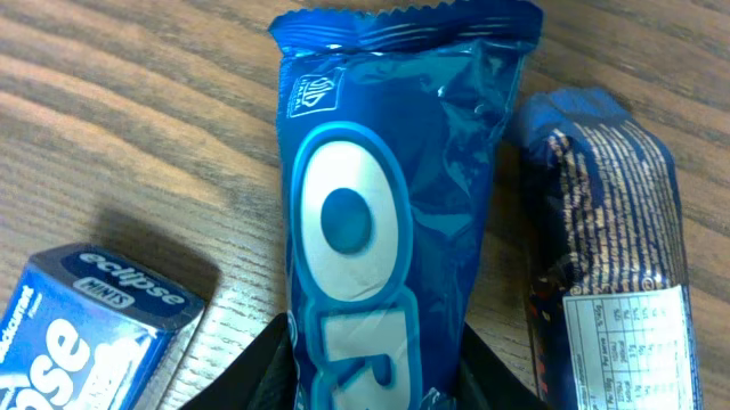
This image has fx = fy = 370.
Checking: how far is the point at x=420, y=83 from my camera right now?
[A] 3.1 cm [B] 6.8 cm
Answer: B
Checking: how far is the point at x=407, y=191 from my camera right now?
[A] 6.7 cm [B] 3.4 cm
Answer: A
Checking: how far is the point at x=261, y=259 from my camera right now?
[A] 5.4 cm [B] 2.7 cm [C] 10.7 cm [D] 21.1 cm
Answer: C
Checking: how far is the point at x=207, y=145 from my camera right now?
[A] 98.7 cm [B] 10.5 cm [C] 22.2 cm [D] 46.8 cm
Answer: B
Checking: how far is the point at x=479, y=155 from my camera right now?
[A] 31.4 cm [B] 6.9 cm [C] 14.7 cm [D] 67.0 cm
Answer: B
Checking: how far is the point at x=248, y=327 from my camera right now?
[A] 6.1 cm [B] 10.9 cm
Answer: B
